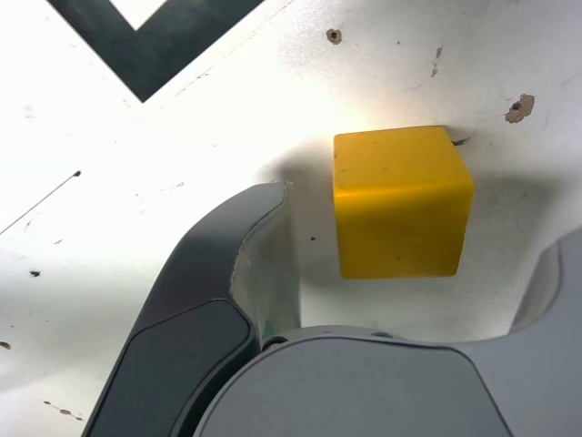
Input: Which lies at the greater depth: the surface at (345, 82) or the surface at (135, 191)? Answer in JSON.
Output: {"estimate": "surface at (135, 191)"}
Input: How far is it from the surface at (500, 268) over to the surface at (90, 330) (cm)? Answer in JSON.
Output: {"estimate_cm": 25.6}
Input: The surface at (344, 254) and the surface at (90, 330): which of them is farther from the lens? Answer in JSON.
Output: {"estimate": "surface at (90, 330)"}
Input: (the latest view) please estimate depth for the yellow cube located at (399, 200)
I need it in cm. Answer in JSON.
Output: {"estimate_cm": 10.4}
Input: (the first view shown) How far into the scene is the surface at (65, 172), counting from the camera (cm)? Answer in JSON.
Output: {"estimate_cm": 16.1}
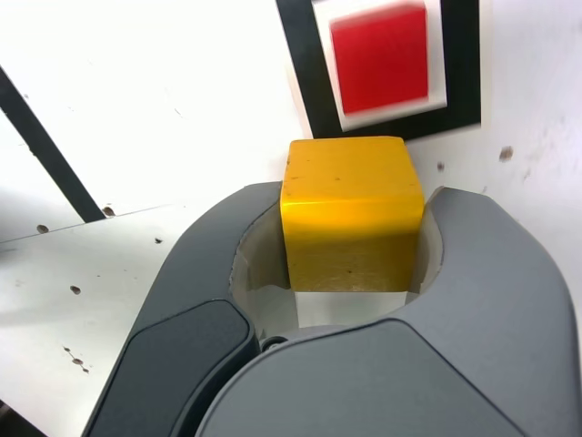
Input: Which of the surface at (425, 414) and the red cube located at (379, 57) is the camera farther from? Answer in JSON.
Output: {"estimate": "red cube located at (379, 57)"}
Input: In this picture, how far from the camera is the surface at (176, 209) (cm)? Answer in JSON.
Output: {"estimate_cm": 25.9}
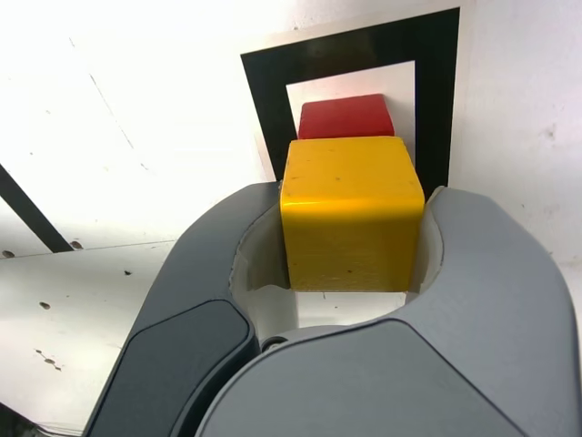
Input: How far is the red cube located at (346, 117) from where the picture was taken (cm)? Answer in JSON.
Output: {"estimate_cm": 15.6}
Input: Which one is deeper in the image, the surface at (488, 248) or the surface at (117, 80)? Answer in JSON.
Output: {"estimate": "surface at (117, 80)"}
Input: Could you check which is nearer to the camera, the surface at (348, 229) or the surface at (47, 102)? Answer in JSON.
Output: {"estimate": "surface at (348, 229)"}
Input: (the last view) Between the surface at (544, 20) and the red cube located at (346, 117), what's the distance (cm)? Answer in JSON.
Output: {"estimate_cm": 9.1}
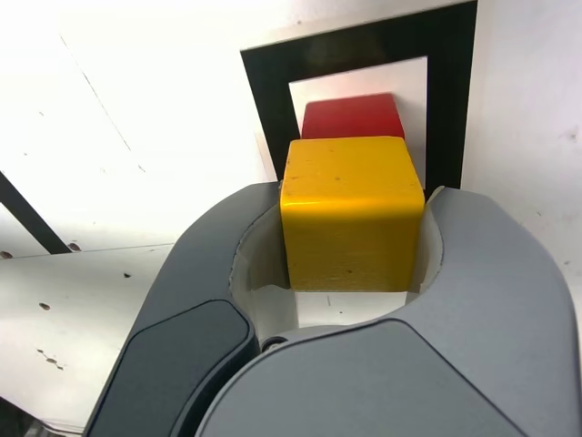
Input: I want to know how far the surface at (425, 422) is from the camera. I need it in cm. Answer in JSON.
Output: {"estimate_cm": 4.9}
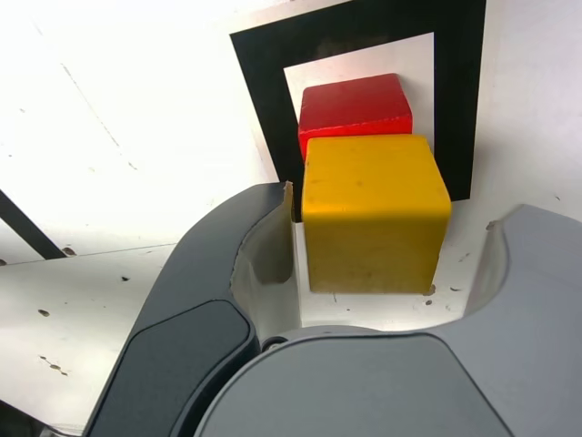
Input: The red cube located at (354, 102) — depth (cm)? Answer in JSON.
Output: {"estimate_cm": 13.7}
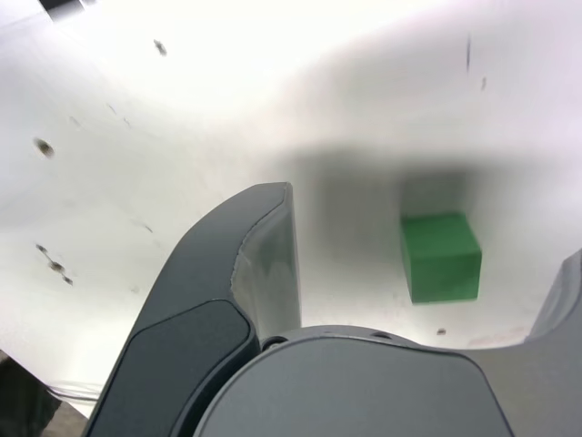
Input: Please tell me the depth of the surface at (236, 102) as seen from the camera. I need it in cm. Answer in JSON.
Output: {"estimate_cm": 19.9}
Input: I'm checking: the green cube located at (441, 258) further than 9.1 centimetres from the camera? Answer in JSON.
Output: {"estimate": true}
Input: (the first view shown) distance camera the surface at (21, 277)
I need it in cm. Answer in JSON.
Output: {"estimate_cm": 21.4}
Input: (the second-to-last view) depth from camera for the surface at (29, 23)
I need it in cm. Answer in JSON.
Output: {"estimate_cm": 14.9}
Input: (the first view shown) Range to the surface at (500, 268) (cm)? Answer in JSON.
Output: {"estimate_cm": 17.2}
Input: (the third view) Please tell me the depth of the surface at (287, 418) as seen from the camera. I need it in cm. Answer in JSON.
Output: {"estimate_cm": 5.2}
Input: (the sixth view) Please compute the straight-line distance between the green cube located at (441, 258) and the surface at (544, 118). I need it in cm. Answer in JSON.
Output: {"estimate_cm": 9.1}
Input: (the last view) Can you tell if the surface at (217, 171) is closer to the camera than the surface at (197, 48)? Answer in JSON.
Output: {"estimate": false}
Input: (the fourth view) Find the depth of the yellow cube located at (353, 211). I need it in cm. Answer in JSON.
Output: {"estimate_cm": 9.6}
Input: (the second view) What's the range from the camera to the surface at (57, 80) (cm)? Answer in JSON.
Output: {"estimate_cm": 21.5}
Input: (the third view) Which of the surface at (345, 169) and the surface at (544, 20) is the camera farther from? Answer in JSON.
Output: {"estimate": "surface at (544, 20)"}
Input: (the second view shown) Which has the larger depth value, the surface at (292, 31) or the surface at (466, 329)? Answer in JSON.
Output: {"estimate": "surface at (292, 31)"}
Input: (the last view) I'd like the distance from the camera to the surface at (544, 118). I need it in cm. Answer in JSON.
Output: {"estimate_cm": 18.8}
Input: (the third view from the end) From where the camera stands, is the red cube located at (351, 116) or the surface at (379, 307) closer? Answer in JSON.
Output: {"estimate": "red cube located at (351, 116)"}
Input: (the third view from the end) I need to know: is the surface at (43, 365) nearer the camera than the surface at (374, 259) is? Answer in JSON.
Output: {"estimate": false}
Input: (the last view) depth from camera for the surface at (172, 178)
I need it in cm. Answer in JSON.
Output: {"estimate_cm": 23.3}
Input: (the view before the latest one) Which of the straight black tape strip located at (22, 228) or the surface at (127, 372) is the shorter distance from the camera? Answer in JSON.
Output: {"estimate": "surface at (127, 372)"}
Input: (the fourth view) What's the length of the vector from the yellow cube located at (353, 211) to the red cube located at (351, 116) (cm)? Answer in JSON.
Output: {"estimate_cm": 7.0}
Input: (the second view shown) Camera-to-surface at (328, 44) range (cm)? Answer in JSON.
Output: {"estimate_cm": 19.1}
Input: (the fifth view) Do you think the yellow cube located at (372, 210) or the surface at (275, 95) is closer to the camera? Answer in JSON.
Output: {"estimate": "yellow cube located at (372, 210)"}
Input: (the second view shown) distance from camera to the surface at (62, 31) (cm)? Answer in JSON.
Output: {"estimate_cm": 19.9}
